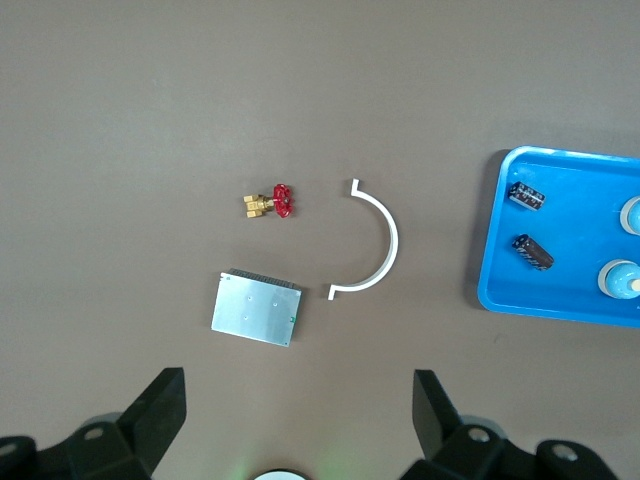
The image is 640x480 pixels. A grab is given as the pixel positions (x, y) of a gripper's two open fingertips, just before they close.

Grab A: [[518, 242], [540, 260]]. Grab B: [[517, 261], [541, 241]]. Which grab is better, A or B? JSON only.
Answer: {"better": "B", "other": "too_narrow"}

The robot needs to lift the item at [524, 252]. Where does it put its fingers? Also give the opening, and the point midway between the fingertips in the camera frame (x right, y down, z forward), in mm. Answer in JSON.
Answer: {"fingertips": [[519, 263], [540, 240]], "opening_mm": 49, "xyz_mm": [337, 12, 629]}

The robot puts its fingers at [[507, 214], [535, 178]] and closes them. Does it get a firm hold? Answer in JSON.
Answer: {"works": true}

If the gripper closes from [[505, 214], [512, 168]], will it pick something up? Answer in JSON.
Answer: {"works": true}

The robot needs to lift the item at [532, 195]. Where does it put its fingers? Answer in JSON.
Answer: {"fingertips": [[512, 209], [529, 183]]}

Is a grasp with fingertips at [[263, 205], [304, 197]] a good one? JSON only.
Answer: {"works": true}

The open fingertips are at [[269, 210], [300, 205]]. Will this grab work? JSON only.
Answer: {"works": true}

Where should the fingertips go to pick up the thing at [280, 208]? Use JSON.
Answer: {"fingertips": [[270, 202], [296, 198]]}

